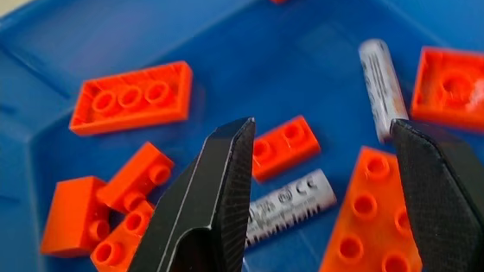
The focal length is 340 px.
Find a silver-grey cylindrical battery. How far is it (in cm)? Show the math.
Pixel: (381, 79)
Edge pixels: (368, 93), (398, 86)
Size in pixels = sqrt((398 - 368)**2 + (93 - 86)**2) = 31 px
Real size ~ 1.3 cm
Depth = focal length * real size / size in pixels = 340 * 1.3 / 31 = 14.3 cm
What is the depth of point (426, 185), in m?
0.078
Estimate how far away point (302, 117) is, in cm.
15.1
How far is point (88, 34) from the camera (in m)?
0.174
